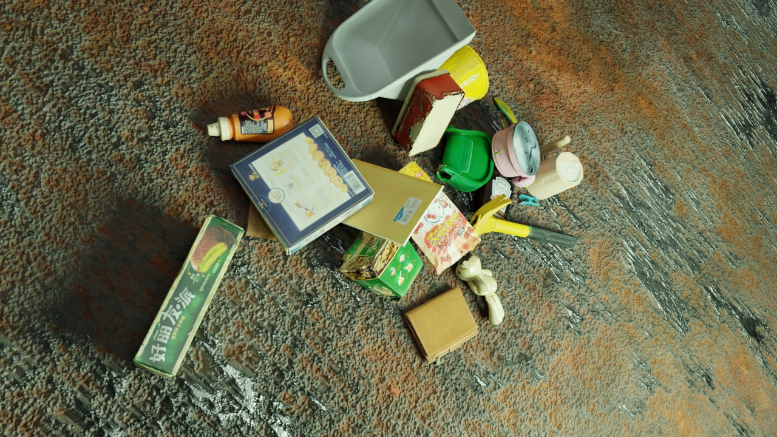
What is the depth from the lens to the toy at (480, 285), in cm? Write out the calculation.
Edges: (459, 262), (502, 321)
Real size across the view ~ 14.8 cm
Size in the image = sqrt((502 - 459)**2 + (321 - 262)**2) = 73 px
Focal length ~ 560 px
Depth = focal length * real size / size in the image = 560 * 14.8 / 73 = 113.5 cm
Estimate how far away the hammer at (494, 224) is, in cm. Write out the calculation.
Edges: (471, 222), (575, 237)
Real size across the view ~ 22.6 cm
Size in the image = sqrt((575 - 471)**2 + (237 - 222)**2) = 105 px
Depth = focal length * real size / size in the image = 560 * 22.6 / 105 = 120.5 cm
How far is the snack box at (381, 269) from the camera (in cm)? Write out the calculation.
Edges: (351, 245), (413, 281)
Real size across the view ~ 13.2 cm
Size in the image = sqrt((413 - 351)**2 + (281 - 245)**2) = 72 px
Depth = focal length * real size / size in the image = 560 * 13.2 / 72 = 102.7 cm
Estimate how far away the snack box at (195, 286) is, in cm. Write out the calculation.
Edges: (227, 220), (152, 372)
Real size across the view ~ 26.0 cm
Size in the image = sqrt((227 - 152)**2 + (372 - 220)**2) = 169 px
Depth = focal length * real size / size in the image = 560 * 26.0 / 169 = 86.2 cm
